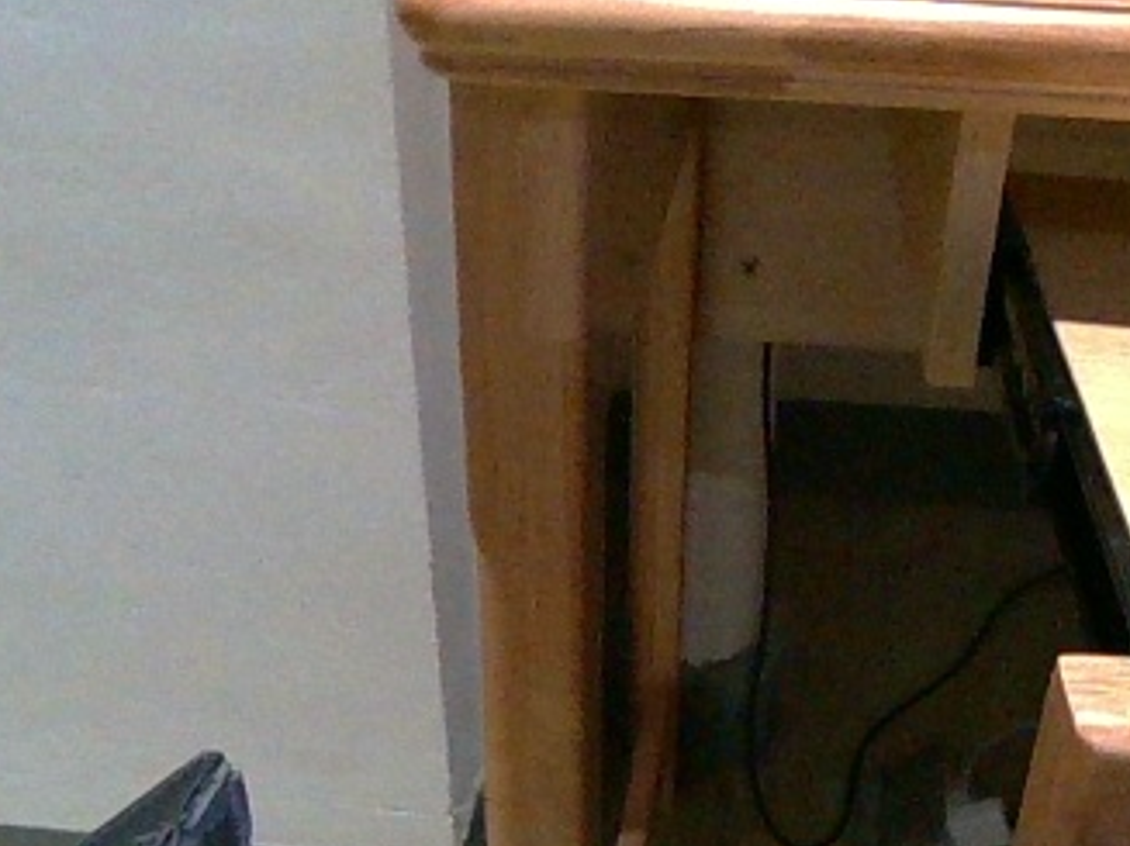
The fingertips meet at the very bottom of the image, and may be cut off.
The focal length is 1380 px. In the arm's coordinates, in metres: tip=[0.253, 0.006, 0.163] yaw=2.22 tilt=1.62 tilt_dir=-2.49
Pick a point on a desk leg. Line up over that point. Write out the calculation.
Desk leg: pixel (526, 719)
Where the gripper would land: below the image
Gap right in the image ≈ -0.050 m
Gap up in the image ≈ 0.301 m
Image right, in the arm's axes = (cos(yaw), sin(yaw)) = (cos(2.22), sin(2.22)) = (-0.605, 0.797)
Image up, in the arm's axes = (-sin(yaw), cos(yaw)) = (-0.797, -0.605)
Move = gap right * image right + gap up * image up = -0.050 * (-0.605, 0.797) + 0.301 * (-0.797, -0.605) = (-0.210, -0.222) m
Goal = tip + move = (0.253, 0.006) + (-0.210, -0.222) = (0.043, -0.216) m
Distance to move = sqrt((-0.210)^2 + (-0.222)^2) = 0.306 m
Already lined up (within 0.02 m)? 0.306 >= 0.02, so no
